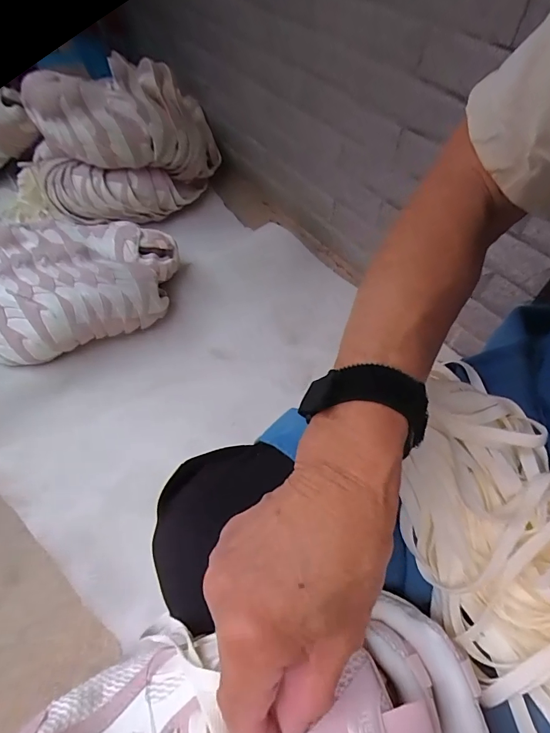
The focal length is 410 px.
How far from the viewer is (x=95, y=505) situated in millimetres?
679

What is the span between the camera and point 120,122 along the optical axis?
0.902 m

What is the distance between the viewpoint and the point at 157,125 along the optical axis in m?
0.929

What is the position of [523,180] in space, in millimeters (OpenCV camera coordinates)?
(131, -98, 217)

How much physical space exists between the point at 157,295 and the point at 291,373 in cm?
30.9

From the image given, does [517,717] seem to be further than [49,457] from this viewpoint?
No

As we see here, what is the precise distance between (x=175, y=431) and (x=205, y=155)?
30.43 inches

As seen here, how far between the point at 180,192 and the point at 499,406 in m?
1.034

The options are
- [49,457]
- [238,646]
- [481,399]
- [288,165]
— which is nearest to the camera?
[238,646]

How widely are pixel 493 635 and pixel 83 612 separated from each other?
1.909ft

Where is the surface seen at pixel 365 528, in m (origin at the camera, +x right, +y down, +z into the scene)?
(0.037, 0.067, 0.171)

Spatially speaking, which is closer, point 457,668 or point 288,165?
point 457,668

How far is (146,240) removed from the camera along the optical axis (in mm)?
839

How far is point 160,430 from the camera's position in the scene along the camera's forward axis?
2.554 ft

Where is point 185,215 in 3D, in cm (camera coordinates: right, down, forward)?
(-23.6, -39.7, 108.4)

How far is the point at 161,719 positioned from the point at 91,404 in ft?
2.127

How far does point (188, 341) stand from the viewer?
0.863 m

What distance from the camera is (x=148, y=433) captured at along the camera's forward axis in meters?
0.771

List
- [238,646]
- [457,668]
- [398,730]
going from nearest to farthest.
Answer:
[238,646] < [398,730] < [457,668]

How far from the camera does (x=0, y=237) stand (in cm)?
84.5

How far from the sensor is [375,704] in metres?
0.191

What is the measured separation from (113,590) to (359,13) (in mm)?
1028

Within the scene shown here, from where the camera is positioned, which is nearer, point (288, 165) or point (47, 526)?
point (47, 526)
